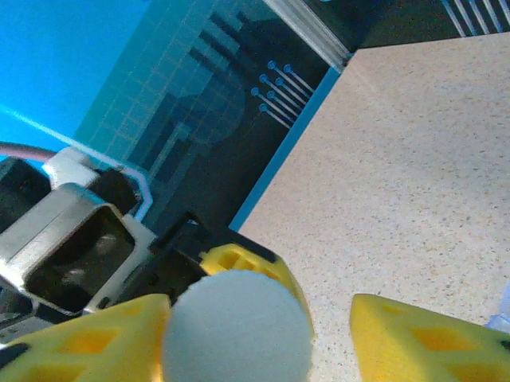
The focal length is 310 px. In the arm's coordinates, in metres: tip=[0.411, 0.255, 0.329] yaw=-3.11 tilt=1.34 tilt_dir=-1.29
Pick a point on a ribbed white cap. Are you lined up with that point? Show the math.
Ribbed white cap: at (235, 326)
Going straight down, the gripper lands at: (260, 309)
Error right in the image: about -0.005 m
Error up in the image: about -0.005 m
Image right, in the arm's axes = (cos(yaw), sin(yaw)) = (cos(-3.11), sin(-3.11)) = (-1.000, -0.032)
Image up, in the arm's axes = (-sin(yaw), cos(yaw)) = (0.032, -1.000)
Move = error right * image right + error up * image up = -0.005 * (-1.000, -0.032) + (-0.005) * (0.032, -1.000) = (0.005, 0.005) m
New position = tip + move = (0.411, 0.255) + (0.005, 0.005) = (0.416, 0.260) m
Distance to move = sqrt(0.005^2 + 0.005^2) = 0.007 m
Lined up (within 0.02 m)? 0.007 < 0.02, so yes
